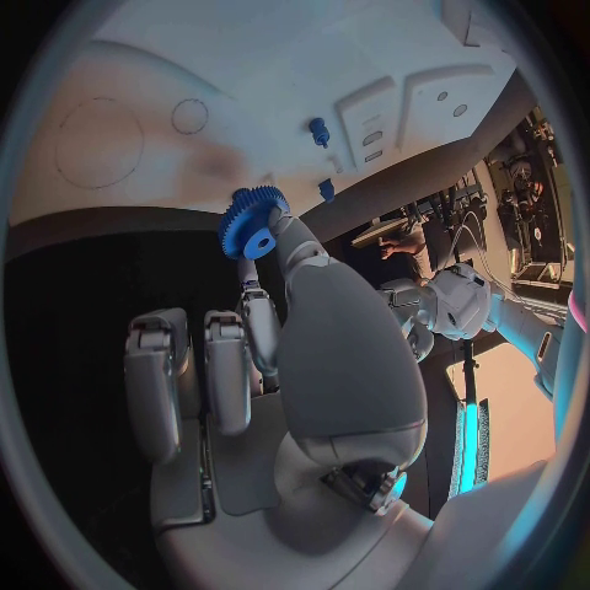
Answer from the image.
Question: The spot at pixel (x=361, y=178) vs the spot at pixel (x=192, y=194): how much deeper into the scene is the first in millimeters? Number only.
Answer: 99

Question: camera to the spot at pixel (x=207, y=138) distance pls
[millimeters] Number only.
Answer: 89

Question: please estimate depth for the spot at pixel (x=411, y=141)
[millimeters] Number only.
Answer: 145

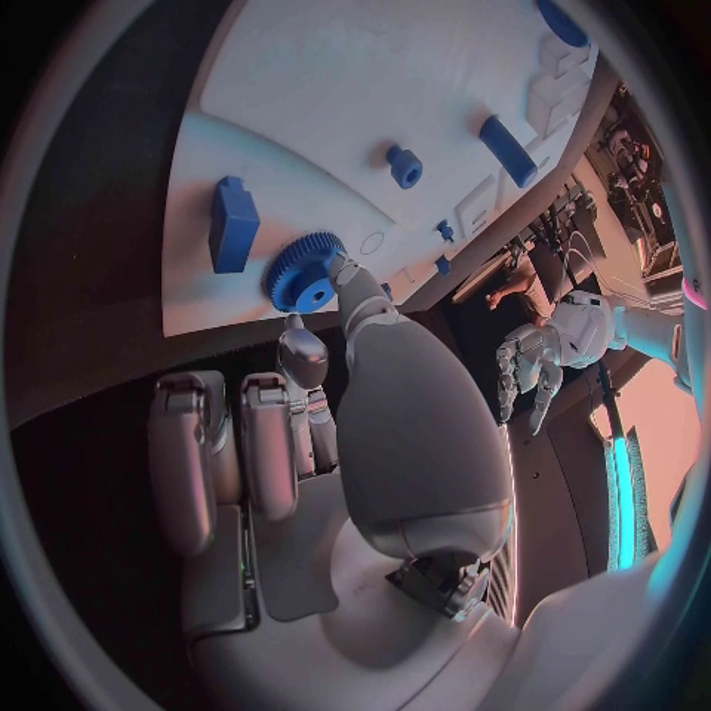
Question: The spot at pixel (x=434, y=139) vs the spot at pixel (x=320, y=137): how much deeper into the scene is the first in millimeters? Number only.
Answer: 21

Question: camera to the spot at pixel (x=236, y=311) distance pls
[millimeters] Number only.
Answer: 132

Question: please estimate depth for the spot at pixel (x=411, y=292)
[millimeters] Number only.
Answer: 375

